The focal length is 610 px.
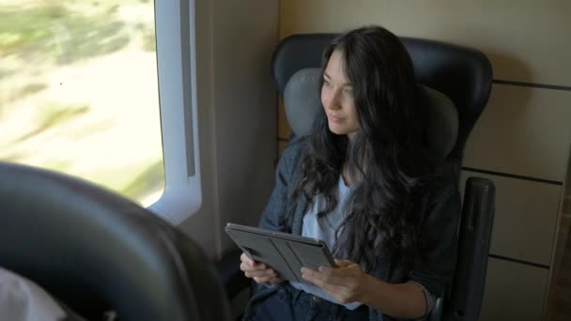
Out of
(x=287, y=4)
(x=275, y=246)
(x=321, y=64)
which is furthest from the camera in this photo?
(x=287, y=4)

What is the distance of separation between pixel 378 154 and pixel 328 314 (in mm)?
406

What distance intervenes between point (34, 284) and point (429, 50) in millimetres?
1227

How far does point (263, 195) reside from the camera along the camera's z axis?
2.09 m

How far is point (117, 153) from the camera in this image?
1.53 metres

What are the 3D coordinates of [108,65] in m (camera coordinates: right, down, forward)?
(-0.42, -0.23, 1.44)

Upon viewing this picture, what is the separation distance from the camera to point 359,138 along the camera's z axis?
1407 millimetres

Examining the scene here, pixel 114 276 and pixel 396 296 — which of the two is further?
pixel 396 296

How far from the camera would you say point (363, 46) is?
131 cm

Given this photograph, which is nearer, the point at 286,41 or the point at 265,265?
the point at 265,265

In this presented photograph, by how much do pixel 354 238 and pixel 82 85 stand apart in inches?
27.9

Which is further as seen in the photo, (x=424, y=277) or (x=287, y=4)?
(x=287, y=4)

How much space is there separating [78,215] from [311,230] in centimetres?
95

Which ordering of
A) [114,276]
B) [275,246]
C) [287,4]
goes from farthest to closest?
1. [287,4]
2. [275,246]
3. [114,276]

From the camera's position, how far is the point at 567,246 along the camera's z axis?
2811 millimetres

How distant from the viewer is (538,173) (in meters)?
1.80

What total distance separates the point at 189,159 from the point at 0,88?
0.60 m

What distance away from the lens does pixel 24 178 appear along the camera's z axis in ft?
2.11

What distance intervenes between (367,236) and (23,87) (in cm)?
80

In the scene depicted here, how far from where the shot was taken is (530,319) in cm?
198

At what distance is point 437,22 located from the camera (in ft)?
5.79

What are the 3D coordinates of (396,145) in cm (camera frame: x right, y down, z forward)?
(25, -4, 138)

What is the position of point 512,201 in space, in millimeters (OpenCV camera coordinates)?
(699, 126, 1872)
